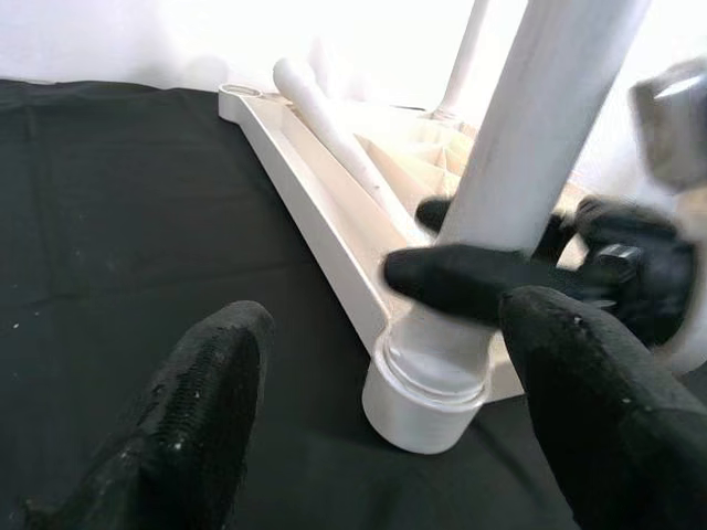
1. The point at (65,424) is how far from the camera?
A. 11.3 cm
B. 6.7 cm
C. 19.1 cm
C
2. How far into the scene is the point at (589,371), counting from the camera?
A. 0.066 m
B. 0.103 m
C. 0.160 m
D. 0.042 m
A
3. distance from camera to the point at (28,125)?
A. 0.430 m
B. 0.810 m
A
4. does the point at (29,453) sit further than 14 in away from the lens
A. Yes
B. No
B
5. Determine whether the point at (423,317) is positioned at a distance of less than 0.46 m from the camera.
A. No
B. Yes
B
